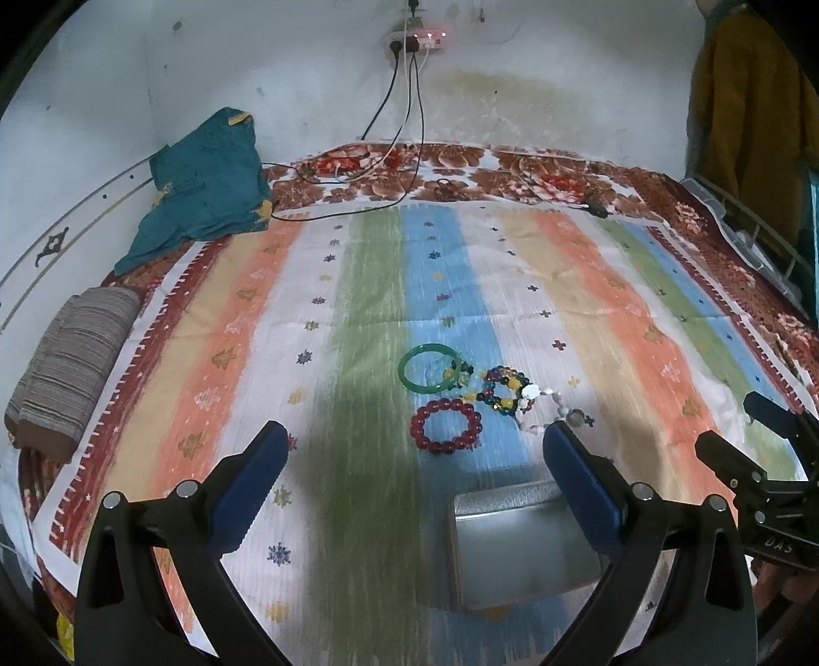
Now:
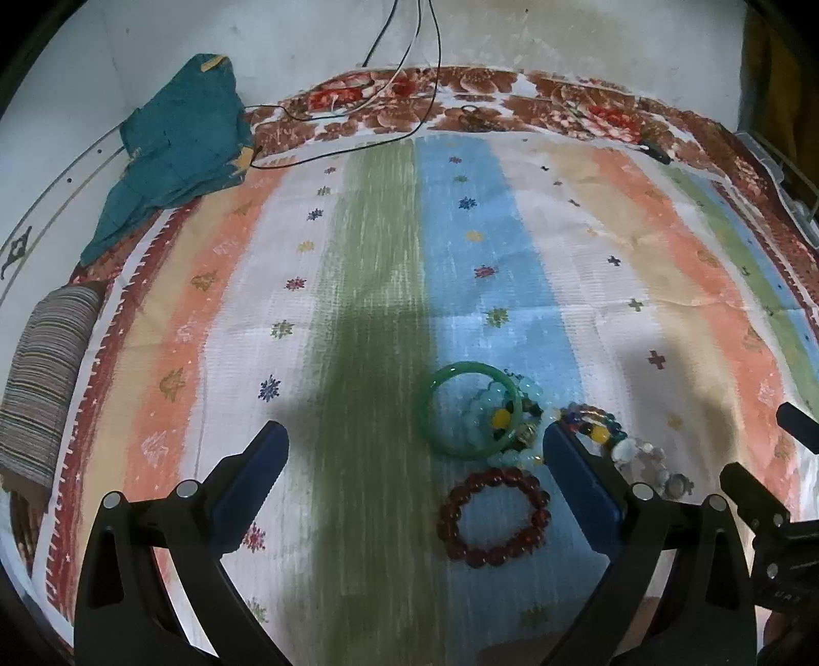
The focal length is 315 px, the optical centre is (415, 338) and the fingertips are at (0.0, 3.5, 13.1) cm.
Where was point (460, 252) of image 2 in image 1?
[428, 284]
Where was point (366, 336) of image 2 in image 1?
[367, 330]
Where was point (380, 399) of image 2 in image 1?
[376, 363]
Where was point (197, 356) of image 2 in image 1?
[248, 339]
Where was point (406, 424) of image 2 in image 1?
[392, 376]
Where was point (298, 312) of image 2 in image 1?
[322, 316]
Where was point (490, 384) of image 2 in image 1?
[443, 356]
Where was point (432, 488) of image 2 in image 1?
[408, 409]
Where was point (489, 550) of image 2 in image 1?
[443, 443]
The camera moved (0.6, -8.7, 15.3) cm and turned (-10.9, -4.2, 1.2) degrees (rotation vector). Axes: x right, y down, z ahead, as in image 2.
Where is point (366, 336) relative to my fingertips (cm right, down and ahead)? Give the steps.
Same point in image 1: (367, 330)
Lens distortion: small
Corrected for the turn = (367, 330) rotated by (10.9, 4.2, -1.2) degrees = (389, 270)
Shift in y = 270 − 336 = -66 px
Pixels from centre = 270 − 338 = -68 px
Depth = (focal length × move down − pixels from centre × move ahead) / shift = (315 × (-8.7) − (-68) × 15.3) / (-66) = (-2740.5 − (-1040.4)) / (-66) = -1700.1 / (-66) = 25.8 cm
Right of the camera = (x − centre x) × depth / focal length = (366 − 415) × 25.8 / 315 = -4.0 cm
Down from the camera = (y − centre y) × depth / focal length = (336 − 338) × 25.8 / 315 = -0.2 cm
Offset = (right, down, depth) − fingertips = (-4.0, -0.2, 25.8) − (0.0, 3.5, 13.1) = (-4.0, -3.7, 12.7) cm
Between the fingers? no
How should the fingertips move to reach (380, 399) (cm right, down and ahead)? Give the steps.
Same point in image 1: (376, 363)
Lens distortion: small
Corrected for the turn = (376, 363) rotated by (10.9, 4.2, -1.2) degrees = (399, 303)
Shift in y = 303 − 399 = -96 px
Pixels from centre = 303 − 338 = -35 px
Depth = (focal length × move down − pixels from centre × move ahead) / shift = (315 × (-8.7) − (-35) × 15.3) / (-96) = (-2740.5 − (-535.5)) / (-96) = -2205 / (-96) = 23.0 cm
Right of the camera ≈ -2.6 cm
Down from the camera ≈ 4.6 cm
Offset = (right, down, depth) − fingertips = (-2.6, 4.6, 23.0) − (0.0, 3.5, 13.1) = (-2.6, 1.1, 9.9) cm
Between the fingers? no
